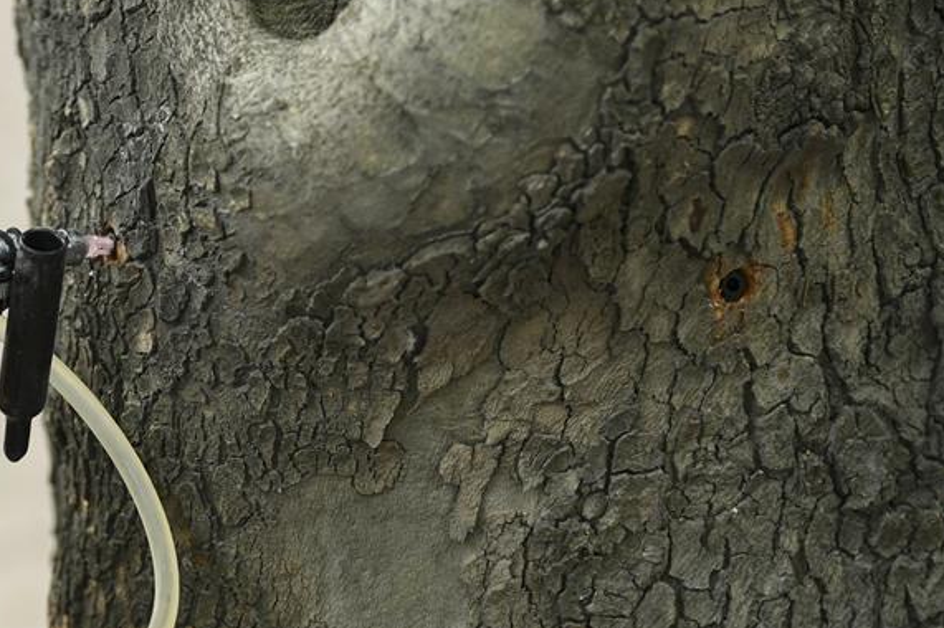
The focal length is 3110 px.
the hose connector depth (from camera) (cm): 86.7
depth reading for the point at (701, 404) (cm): 86.7
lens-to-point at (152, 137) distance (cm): 88.7
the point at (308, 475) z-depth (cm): 90.2
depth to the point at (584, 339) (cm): 86.3
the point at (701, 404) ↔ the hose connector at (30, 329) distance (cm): 18.8
